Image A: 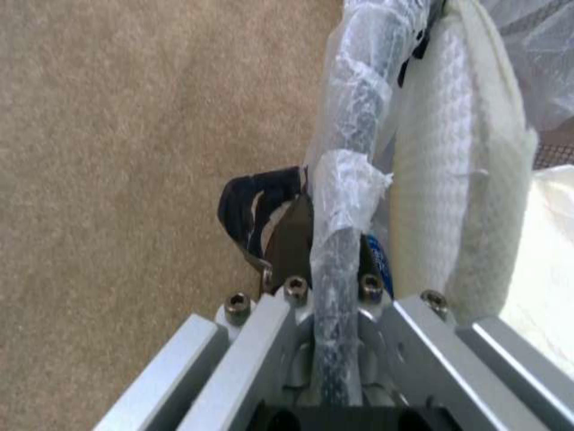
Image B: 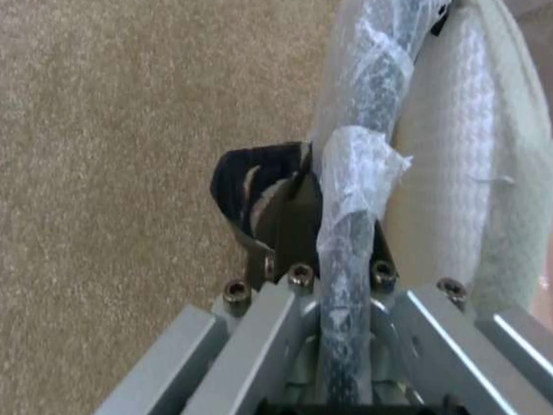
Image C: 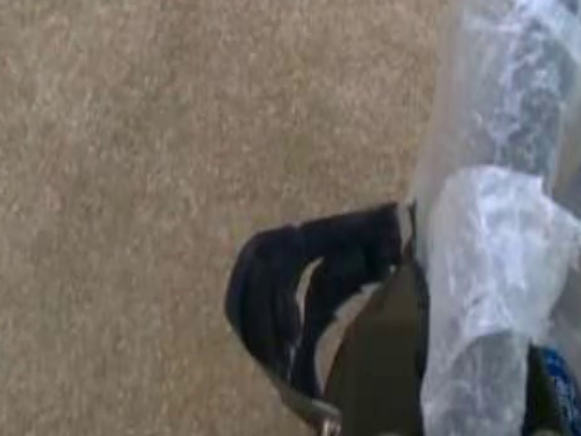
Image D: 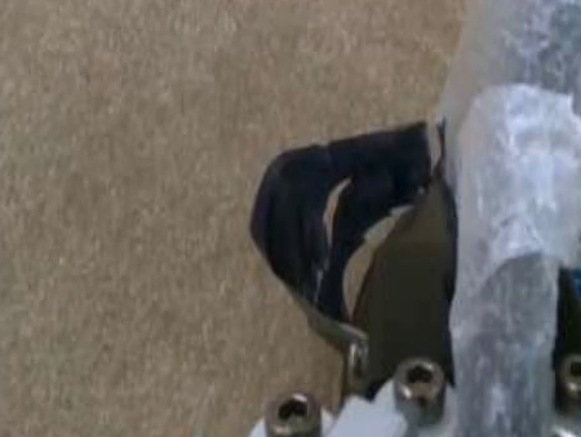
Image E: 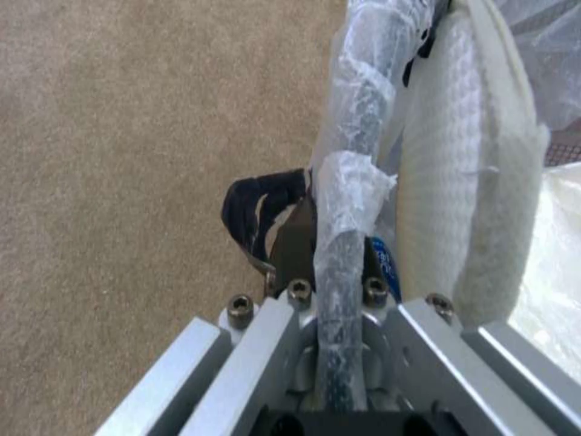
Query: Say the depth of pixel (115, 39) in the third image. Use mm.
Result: 409 millimeters.
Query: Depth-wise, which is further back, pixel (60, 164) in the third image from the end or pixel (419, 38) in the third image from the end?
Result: Pixel (419, 38) in the third image from the end.
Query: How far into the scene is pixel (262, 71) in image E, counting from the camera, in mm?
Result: 544 millimeters.
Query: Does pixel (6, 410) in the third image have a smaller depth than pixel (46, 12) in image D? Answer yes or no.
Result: Yes.
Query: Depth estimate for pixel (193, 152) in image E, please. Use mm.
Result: 453 millimeters.
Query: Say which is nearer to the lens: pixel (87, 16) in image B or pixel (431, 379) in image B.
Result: Pixel (431, 379) in image B.
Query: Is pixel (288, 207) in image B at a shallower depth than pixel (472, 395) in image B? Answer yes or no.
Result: No.
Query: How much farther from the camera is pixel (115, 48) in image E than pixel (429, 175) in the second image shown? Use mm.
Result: 315 millimeters.
